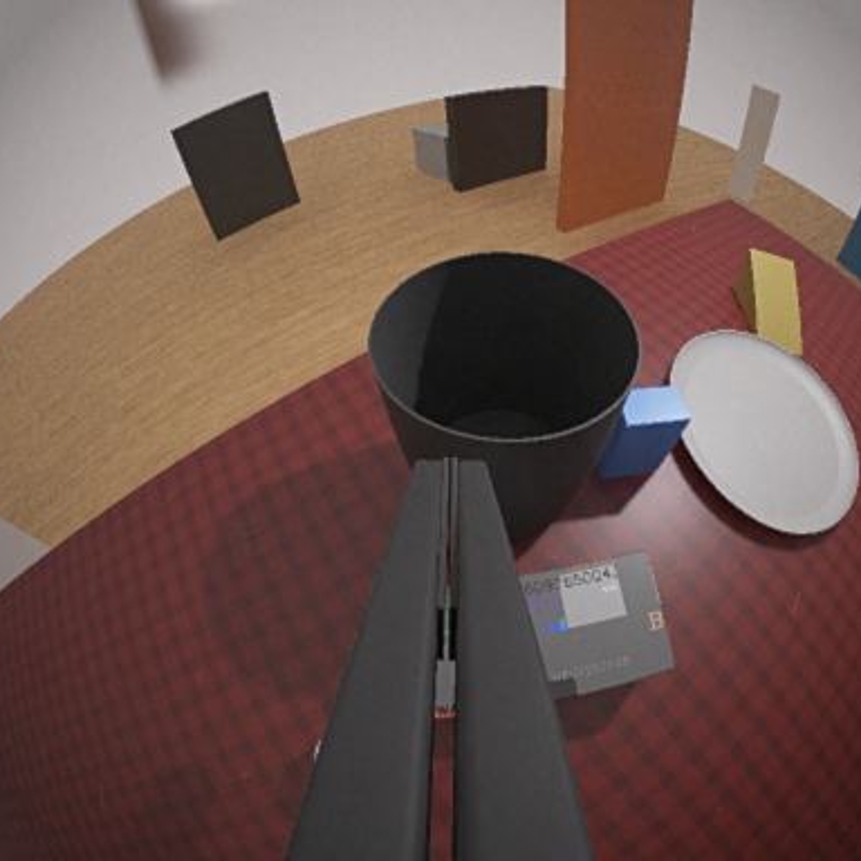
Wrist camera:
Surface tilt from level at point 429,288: 90 degrees
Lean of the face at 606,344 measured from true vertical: 1 degree
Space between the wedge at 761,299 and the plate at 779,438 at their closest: 1.3 cm
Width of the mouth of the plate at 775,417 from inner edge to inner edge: 19.9 cm
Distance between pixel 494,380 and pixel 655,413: 10.9 cm
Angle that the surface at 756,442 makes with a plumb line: 90 degrees
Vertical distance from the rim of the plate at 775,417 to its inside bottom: 1.1 cm
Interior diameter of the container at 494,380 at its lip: 11.4 cm
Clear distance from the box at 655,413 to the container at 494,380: 1.4 cm
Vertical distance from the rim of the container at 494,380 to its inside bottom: 12.7 cm
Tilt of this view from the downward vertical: 34 degrees
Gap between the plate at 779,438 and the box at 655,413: 2.3 cm
